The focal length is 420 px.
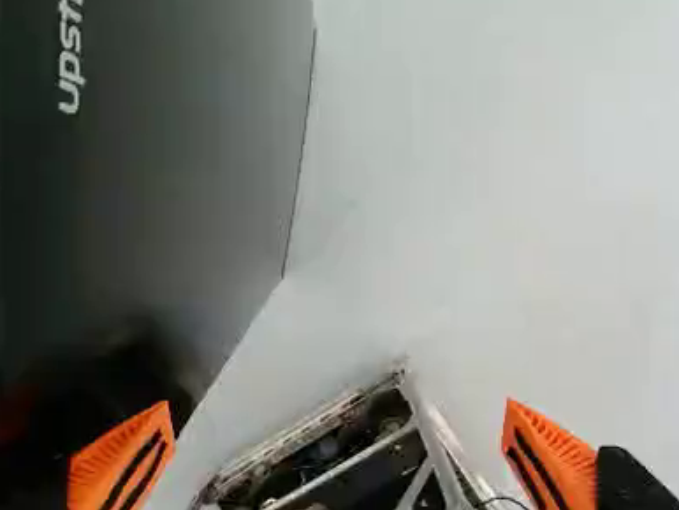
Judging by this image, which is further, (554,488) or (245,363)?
(245,363)

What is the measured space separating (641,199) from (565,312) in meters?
0.264

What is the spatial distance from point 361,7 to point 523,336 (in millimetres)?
721

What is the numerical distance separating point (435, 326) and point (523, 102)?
1.522ft

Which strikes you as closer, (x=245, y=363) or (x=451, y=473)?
(x=451, y=473)

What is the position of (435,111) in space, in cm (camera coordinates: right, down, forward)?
(18.2, -26.8, 85.1)

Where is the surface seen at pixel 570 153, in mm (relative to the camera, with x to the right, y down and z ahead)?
(452, -193, 860)

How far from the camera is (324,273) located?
87.9 cm

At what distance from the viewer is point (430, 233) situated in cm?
87.4

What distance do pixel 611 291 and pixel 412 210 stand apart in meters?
0.464

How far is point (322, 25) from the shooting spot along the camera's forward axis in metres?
0.837

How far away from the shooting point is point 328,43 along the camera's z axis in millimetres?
838

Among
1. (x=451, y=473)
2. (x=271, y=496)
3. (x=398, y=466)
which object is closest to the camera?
(x=451, y=473)

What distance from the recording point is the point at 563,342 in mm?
905

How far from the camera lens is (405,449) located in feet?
1.947

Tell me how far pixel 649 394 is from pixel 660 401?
34 mm

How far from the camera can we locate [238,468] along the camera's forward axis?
0.872 meters

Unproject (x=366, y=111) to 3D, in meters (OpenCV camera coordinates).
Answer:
(0.051, -0.268, 0.851)

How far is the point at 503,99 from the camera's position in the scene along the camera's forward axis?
849 millimetres

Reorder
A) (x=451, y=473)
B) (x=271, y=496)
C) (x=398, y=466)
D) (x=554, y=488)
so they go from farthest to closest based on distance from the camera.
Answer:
(x=271, y=496)
(x=398, y=466)
(x=451, y=473)
(x=554, y=488)

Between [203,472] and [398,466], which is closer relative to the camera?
[398,466]

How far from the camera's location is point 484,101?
33.43 inches

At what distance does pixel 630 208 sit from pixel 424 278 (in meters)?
0.436
